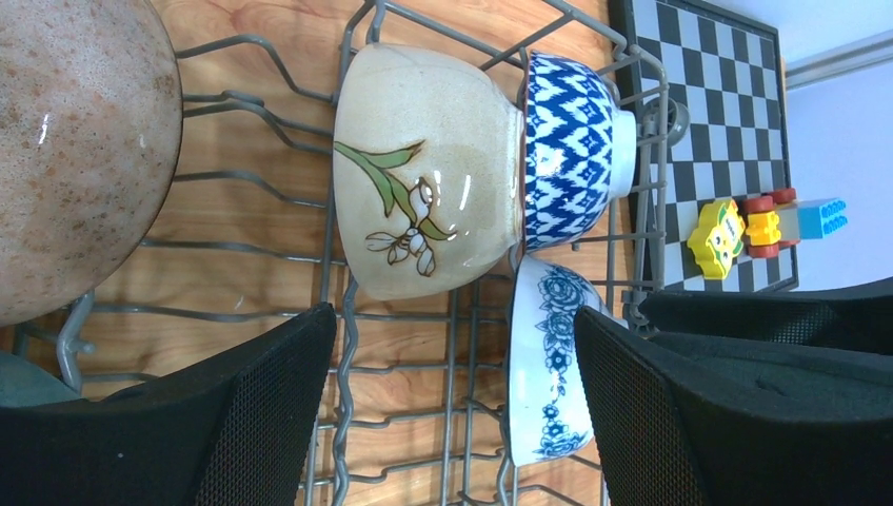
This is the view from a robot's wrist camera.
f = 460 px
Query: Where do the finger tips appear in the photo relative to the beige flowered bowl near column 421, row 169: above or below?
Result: below
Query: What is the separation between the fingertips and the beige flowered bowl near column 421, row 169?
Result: roughly 2.0 in
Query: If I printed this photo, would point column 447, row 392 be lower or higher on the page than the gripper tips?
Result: lower
